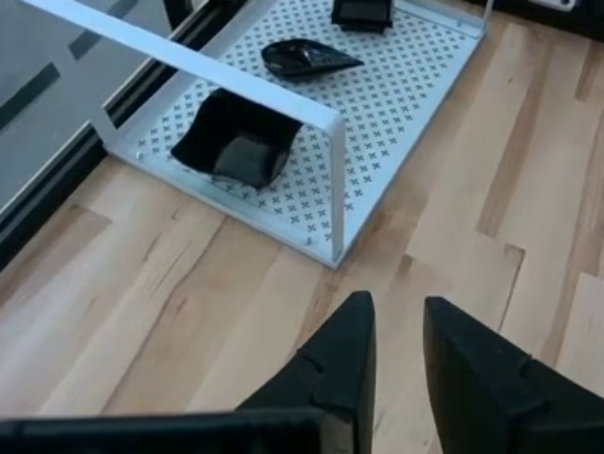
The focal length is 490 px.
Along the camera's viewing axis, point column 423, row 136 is 43.6 centimetres out.
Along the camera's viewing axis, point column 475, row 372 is 7.0 centimetres out.
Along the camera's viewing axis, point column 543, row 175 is 40.6 centimetres out.
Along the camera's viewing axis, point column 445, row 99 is 45.7 centimetres out.
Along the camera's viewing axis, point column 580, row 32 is 48.9 centimetres out.
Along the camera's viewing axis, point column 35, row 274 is 39.7 centimetres out.
